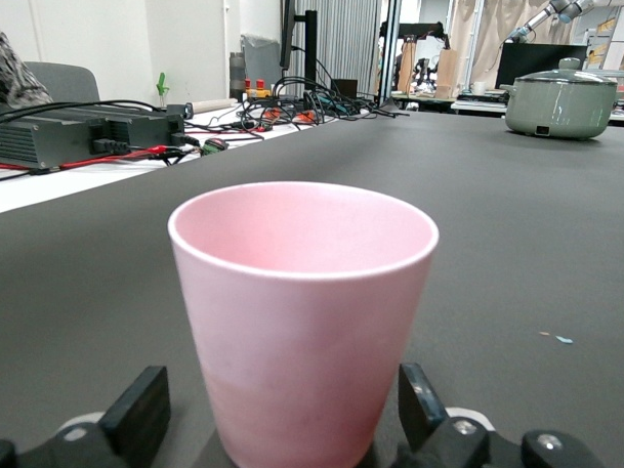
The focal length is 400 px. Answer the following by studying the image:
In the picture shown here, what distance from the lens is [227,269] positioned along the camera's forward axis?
83mm

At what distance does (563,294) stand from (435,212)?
0.529ft

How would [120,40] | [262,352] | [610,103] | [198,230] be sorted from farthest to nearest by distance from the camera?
[120,40] → [610,103] → [198,230] → [262,352]

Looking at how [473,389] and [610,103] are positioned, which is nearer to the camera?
[473,389]

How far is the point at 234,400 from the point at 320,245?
64 millimetres

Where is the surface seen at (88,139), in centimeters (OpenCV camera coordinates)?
(-30.7, -13.0, 54.3)

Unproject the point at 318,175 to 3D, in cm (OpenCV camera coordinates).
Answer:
(0.8, -7.5, 51.5)

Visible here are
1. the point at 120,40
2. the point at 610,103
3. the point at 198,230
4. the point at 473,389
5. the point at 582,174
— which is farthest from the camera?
the point at 120,40

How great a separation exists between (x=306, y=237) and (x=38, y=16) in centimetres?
254.2

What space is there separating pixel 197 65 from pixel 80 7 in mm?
683

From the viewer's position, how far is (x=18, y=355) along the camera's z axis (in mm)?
172

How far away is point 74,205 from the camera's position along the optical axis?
365mm

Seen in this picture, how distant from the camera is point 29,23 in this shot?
1961 millimetres

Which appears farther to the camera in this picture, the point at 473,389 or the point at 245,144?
the point at 245,144

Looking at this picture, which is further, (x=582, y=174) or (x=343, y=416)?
(x=582, y=174)

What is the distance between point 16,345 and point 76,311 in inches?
1.21

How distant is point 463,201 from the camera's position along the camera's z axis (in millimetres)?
439

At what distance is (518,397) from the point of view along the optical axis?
0.532 ft

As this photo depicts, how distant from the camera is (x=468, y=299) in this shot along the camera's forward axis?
237 millimetres

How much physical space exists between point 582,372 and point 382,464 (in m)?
0.111

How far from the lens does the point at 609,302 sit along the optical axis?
241 millimetres

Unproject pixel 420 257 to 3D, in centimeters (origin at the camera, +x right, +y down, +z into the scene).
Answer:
(2.5, 0.5, 9.0)

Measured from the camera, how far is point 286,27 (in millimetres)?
1251
